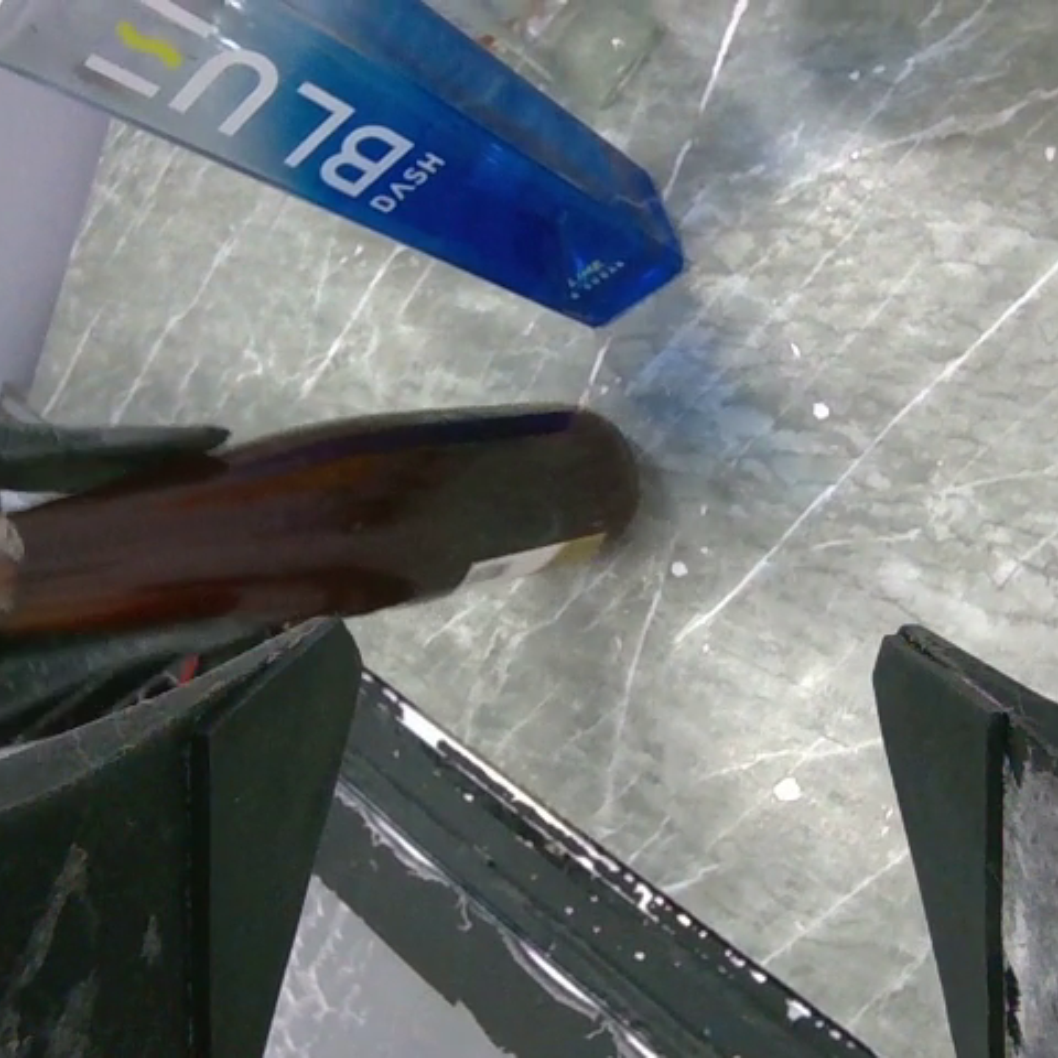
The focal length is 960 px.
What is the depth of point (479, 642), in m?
0.490
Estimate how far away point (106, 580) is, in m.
0.259
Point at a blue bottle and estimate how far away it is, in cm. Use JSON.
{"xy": [340, 98], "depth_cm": 28.3}
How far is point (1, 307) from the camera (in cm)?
72.2
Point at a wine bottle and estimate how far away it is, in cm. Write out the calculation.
Position in the image: (351, 516)
Edges: (144, 472), (178, 623)
Size in pixels = √((178 - 144)² + (623 - 472)²) = 155 px
Actual size ≈ 4.5 cm
Depth = focal length × actual size / size in pixels = 960 × 4.5 / 155 = 27.9 cm
